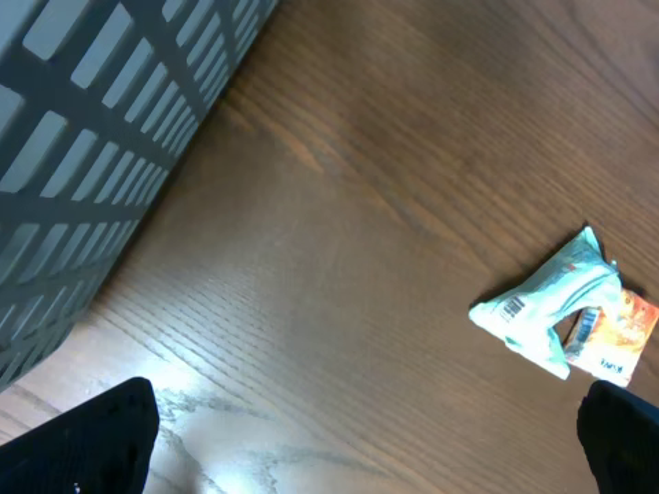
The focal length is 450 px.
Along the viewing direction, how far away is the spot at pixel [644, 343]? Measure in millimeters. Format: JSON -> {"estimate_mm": 340}
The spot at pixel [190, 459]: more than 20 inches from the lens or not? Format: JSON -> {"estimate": false}
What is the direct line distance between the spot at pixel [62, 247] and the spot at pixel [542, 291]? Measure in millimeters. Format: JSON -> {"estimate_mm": 304}
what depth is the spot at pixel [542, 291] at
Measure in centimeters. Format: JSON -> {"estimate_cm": 32.3}
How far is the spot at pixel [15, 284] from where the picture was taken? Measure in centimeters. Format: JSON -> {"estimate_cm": 18.5}
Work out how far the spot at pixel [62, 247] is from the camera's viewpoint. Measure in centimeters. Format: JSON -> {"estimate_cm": 20.6}
